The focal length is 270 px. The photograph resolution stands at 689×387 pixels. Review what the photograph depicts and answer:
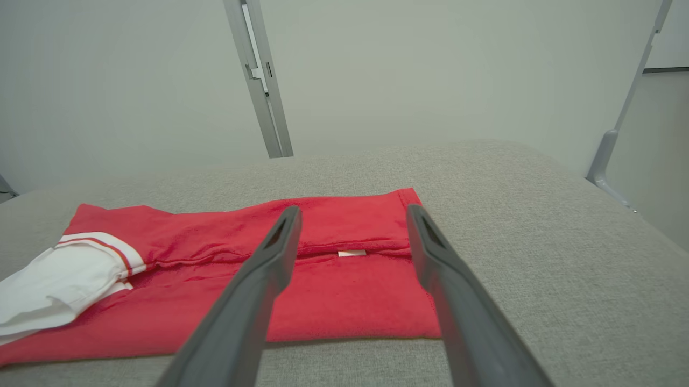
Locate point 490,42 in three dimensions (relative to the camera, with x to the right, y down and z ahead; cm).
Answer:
(35.8, -37.0, 63.9)

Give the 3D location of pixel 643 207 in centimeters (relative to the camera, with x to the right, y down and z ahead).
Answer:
(87.4, 4.2, 73.6)

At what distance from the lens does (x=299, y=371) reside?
18.1 cm

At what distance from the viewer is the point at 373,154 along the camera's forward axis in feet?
1.50

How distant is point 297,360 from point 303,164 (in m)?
0.31

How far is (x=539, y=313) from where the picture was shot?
0.642 ft

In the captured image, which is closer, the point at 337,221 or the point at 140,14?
the point at 337,221

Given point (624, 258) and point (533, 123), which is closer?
point (624, 258)

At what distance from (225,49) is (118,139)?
457 mm

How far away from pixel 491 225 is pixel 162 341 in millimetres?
309

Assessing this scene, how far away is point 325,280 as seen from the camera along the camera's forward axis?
0.22 meters

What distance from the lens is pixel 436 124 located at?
750mm

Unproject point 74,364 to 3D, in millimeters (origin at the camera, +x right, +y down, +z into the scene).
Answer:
(-213, 135, 194)

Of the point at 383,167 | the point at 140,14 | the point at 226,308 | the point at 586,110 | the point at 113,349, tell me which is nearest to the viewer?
the point at 226,308

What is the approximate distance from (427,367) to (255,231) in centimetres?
18.7

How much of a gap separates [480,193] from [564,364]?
19.5 cm

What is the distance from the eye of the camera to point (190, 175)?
0.45 m

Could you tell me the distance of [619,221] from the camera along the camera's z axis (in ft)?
0.89

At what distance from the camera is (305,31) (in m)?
0.63

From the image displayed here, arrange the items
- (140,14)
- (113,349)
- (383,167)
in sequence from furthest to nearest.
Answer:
(140,14)
(383,167)
(113,349)

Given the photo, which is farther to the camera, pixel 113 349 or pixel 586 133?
pixel 586 133

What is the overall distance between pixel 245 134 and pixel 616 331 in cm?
81.0

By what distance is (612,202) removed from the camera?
0.30m
